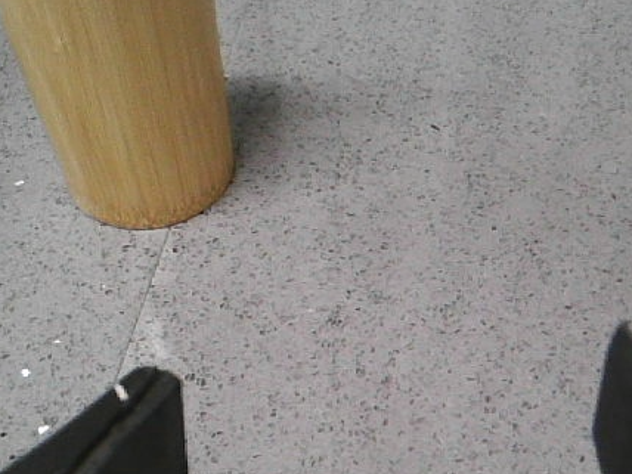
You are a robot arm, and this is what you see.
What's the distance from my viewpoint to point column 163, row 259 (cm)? 34.2 centimeters
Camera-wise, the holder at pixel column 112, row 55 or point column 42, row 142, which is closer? the holder at pixel column 112, row 55
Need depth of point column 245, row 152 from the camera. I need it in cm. 38.5 centimeters
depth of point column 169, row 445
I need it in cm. 11.1 centimeters
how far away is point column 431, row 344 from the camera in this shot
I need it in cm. 31.1 centimeters
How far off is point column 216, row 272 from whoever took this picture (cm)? 33.7 centimeters
